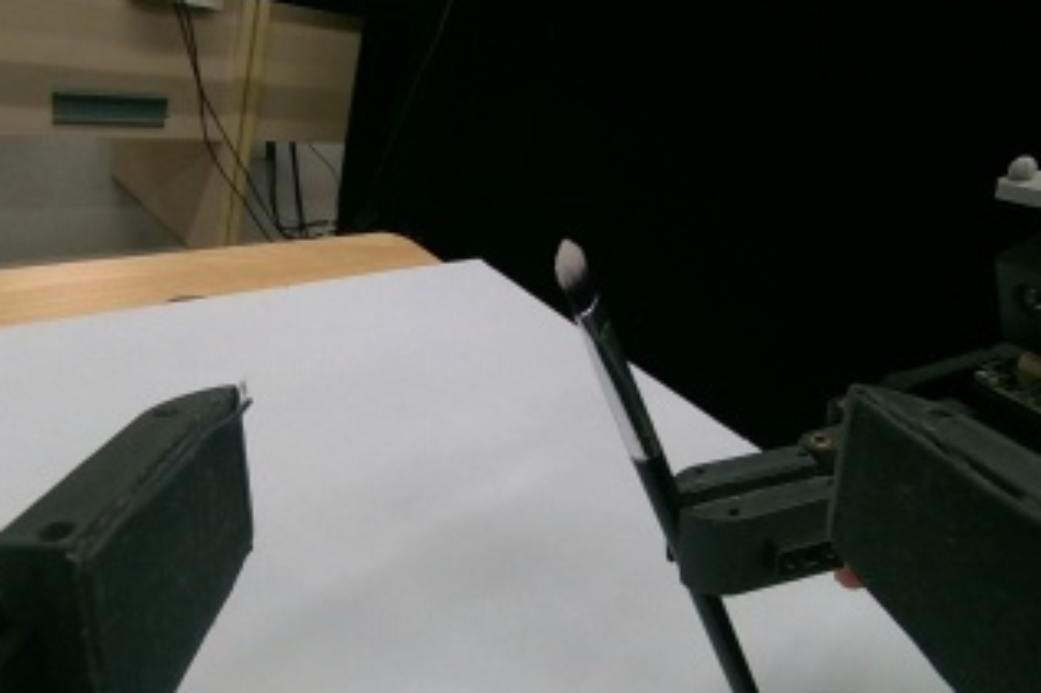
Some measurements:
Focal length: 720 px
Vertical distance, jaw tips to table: 175 mm.
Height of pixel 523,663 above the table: 0 mm.
